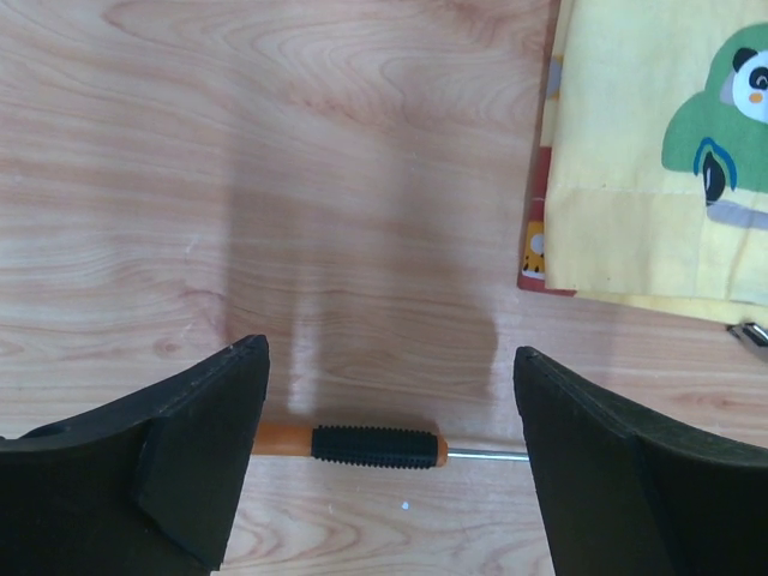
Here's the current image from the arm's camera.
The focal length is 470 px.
Input: What's the distance from the claw tips to the screwdriver at 345,444 (cm)?
Output: 3.6
